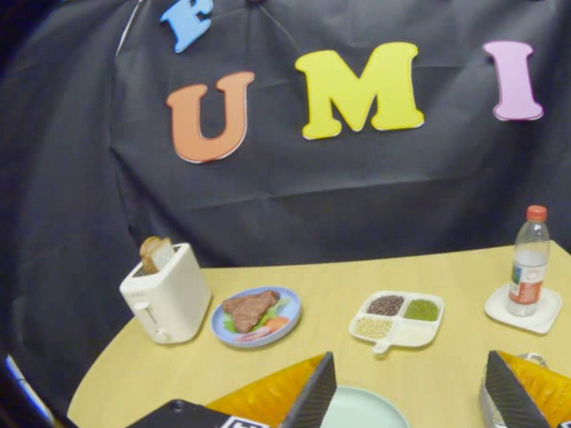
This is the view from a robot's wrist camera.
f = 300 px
depth reading for the surface at x=484, y=263 (centimetres): 60
3D distance between the surface at x=435, y=62 and the surface at x=212, y=215 (centimetres): 88
lens-to-surface at x=435, y=62 distance (centimetres): 71
